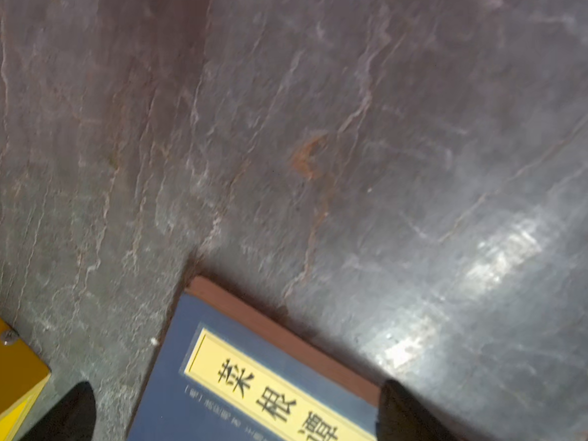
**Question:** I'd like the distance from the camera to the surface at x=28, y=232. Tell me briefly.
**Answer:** Somewhere near 18.1 cm.

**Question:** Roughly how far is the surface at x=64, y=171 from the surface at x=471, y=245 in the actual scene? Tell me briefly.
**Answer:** 20.0 cm

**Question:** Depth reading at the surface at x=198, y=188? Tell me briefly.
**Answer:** Estimated at 16.1 cm.

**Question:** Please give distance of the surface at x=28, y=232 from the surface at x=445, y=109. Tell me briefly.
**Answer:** About 22.7 cm apart.

